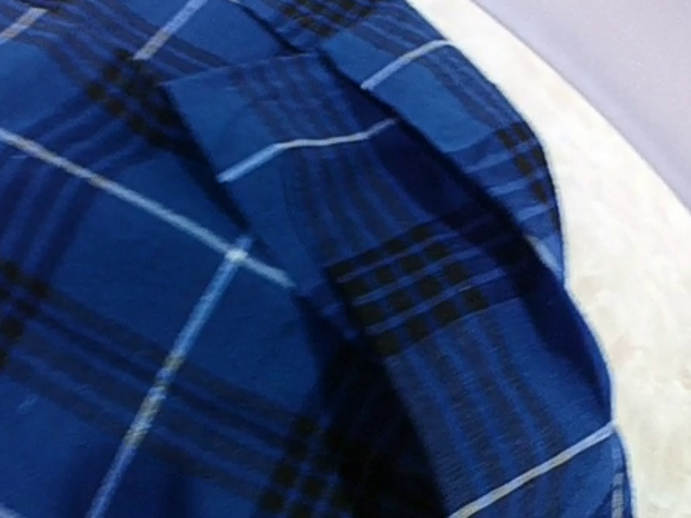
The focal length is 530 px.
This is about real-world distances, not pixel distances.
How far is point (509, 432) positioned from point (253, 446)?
0.077 m

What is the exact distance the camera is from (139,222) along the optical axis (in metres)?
0.141

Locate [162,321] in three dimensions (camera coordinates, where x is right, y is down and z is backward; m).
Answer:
(-0.053, 0.018, -0.146)

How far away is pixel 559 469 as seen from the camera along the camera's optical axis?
0.114m

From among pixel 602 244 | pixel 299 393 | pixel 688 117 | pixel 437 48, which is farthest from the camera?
pixel 688 117

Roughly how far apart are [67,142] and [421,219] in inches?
4.58

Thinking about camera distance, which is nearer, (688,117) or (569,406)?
(569,406)

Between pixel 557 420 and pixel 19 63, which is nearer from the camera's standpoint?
pixel 557 420

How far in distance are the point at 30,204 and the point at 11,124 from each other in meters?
0.035

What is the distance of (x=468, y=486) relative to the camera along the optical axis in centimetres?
10.7

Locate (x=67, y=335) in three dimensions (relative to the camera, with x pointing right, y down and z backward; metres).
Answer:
(-0.080, 0.021, -0.136)

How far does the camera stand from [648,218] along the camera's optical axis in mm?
283

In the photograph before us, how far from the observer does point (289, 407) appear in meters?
0.158

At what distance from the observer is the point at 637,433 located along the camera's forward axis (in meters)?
0.222

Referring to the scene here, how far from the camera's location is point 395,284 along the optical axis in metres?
0.145

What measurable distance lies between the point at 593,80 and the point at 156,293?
30.2cm

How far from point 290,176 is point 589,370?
4.06 inches

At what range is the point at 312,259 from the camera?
0.156 metres

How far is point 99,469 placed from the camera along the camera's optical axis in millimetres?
128

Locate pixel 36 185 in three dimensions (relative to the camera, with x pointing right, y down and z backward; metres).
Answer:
(-0.089, -0.023, -0.134)

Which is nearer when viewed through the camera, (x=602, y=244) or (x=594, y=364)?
(x=594, y=364)

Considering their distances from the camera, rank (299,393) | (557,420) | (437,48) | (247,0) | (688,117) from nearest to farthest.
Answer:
(557,420) < (299,393) < (437,48) < (247,0) < (688,117)

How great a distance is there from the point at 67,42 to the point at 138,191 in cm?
7.7
